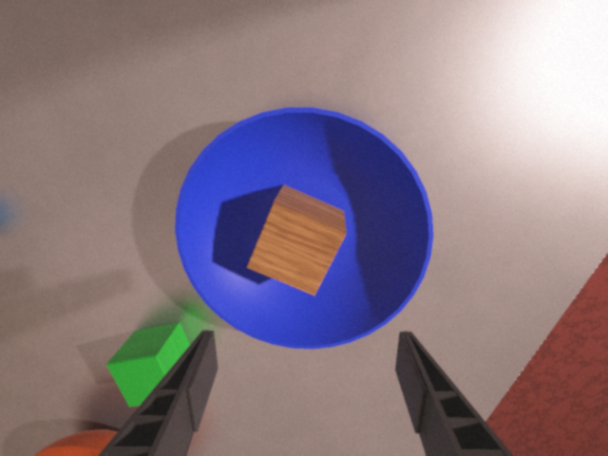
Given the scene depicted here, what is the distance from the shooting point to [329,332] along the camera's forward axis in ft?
0.899

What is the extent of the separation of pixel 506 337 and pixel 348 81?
25.5 centimetres

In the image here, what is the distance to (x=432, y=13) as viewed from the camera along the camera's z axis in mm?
227

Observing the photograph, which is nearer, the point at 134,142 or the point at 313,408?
the point at 134,142

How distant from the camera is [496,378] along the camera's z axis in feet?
1.051

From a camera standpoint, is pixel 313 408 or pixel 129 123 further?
pixel 313 408

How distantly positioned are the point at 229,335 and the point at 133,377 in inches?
3.33

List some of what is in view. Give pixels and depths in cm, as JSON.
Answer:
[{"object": "bowl", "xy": [328, 175], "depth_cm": 26.4}, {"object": "cube", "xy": [298, 240], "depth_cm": 22.9}]

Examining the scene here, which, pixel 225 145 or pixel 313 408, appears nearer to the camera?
pixel 225 145

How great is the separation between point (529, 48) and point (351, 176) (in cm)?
14.2

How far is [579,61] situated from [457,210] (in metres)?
0.122

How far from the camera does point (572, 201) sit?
26.1 cm

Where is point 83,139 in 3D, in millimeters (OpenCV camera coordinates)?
(-174, -70, 274)

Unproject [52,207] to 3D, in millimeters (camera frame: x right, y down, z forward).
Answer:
(-214, -17, 296)

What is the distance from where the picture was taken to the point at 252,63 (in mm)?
245

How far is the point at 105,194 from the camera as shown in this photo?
0.945 feet

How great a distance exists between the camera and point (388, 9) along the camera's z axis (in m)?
0.228

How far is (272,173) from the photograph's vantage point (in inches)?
10.48
